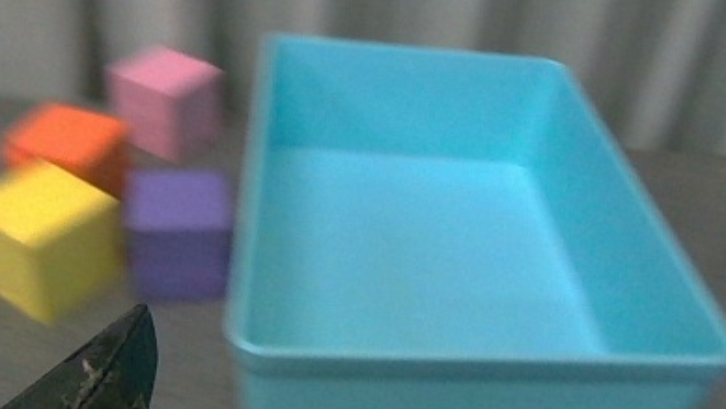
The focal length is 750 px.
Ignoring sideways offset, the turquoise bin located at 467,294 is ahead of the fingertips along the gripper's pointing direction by 32 centimeters.
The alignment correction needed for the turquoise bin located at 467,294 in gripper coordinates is 5 centimeters to the right and 26 centimeters down.
